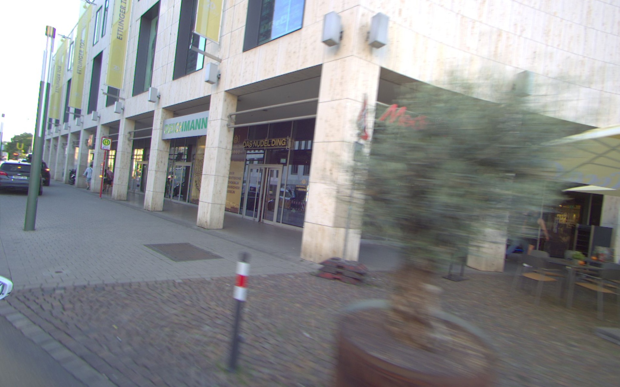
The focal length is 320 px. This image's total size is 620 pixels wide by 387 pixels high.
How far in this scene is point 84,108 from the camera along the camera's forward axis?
24.2 meters

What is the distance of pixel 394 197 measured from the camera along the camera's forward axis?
1531 millimetres

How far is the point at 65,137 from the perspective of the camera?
30985 millimetres

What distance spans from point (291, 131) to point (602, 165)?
37.0 feet

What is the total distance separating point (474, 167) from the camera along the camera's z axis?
1.64 m

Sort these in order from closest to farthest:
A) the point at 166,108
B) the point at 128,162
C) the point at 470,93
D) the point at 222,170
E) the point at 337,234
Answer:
the point at 470,93
the point at 337,234
the point at 222,170
the point at 166,108
the point at 128,162

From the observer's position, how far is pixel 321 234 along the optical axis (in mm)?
6752

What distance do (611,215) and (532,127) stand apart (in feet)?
36.9

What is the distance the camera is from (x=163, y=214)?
43.3ft

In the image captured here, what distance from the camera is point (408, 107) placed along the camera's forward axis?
1.91 meters

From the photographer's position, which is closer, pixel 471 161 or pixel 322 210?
pixel 471 161

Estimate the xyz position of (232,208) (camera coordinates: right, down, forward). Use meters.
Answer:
(-3.73, 0.28, 15.13)

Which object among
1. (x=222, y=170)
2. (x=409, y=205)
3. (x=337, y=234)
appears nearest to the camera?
(x=409, y=205)

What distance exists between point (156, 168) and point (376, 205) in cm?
1352

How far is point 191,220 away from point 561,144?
12064mm

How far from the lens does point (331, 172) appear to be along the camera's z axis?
668 centimetres

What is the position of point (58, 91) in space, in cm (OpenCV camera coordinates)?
(-2430, -1027, 3065)

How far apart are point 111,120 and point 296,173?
89.1 ft

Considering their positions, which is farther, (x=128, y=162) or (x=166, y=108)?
(x=128, y=162)

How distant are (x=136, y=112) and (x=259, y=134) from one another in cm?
599

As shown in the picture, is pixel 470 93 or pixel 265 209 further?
pixel 265 209

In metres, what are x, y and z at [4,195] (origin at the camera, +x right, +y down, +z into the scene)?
(-13.69, -0.27, 14.18)

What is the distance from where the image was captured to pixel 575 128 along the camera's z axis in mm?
1392
